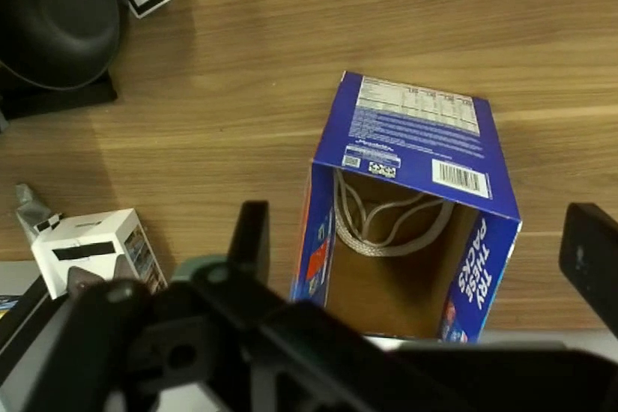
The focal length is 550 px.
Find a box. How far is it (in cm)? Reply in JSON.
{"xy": [410, 135], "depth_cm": 47.9}
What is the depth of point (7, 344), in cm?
65.9
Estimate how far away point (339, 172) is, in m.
0.664
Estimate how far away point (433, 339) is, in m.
0.575
